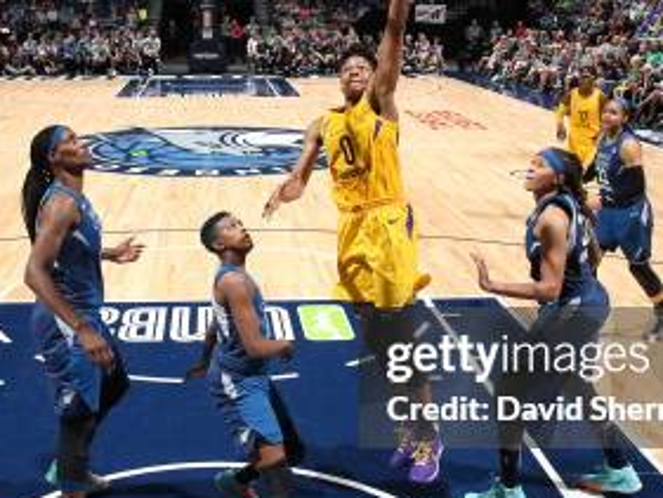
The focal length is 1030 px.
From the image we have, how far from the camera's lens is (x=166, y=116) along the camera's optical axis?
20511 millimetres

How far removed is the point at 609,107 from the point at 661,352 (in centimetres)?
184

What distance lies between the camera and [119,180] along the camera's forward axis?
14.0 metres

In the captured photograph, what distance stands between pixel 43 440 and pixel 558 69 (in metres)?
22.0

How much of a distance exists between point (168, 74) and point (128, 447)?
25898 millimetres

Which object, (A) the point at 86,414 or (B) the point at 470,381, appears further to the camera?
(B) the point at 470,381

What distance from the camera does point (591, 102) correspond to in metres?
10.7

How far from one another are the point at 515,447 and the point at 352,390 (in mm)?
1750

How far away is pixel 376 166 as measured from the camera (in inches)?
208

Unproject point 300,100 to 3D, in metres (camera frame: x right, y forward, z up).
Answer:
(-0.73, 24.15, 3.49)

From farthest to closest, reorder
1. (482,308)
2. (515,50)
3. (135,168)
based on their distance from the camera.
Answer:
1. (515,50)
2. (135,168)
3. (482,308)

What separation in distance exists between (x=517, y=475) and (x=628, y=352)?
2.72 meters

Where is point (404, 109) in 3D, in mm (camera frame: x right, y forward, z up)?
(1558, 22451, 3008)

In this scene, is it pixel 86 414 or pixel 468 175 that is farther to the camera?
pixel 468 175

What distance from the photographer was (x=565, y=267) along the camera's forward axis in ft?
16.3

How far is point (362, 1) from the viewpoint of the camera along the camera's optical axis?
123ft

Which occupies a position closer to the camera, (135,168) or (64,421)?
(64,421)

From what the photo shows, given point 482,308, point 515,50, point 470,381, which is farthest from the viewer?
point 515,50

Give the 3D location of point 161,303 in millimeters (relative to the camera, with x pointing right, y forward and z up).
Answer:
(-1425, 8575, -456)

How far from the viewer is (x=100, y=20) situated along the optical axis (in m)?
35.0

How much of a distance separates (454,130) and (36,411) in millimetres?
14160

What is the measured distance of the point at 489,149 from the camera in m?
17.3

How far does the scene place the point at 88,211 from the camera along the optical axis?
446cm
